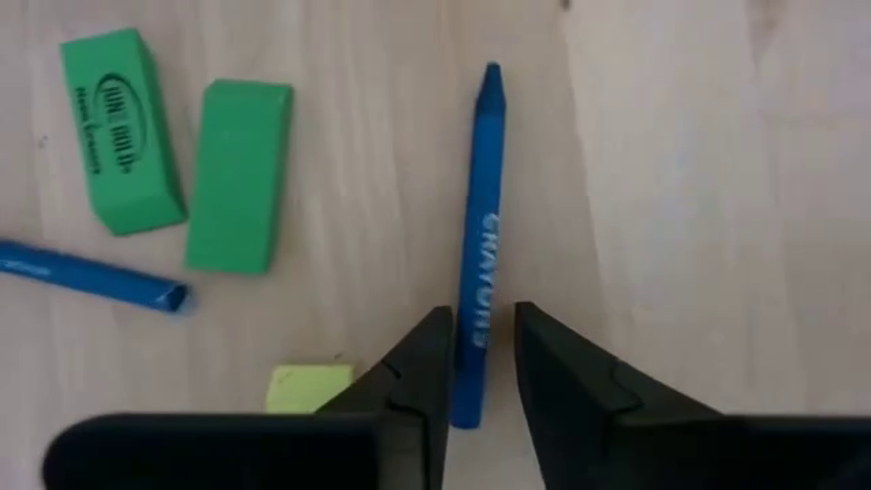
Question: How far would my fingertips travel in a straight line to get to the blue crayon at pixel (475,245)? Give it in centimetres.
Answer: 2.0 centimetres

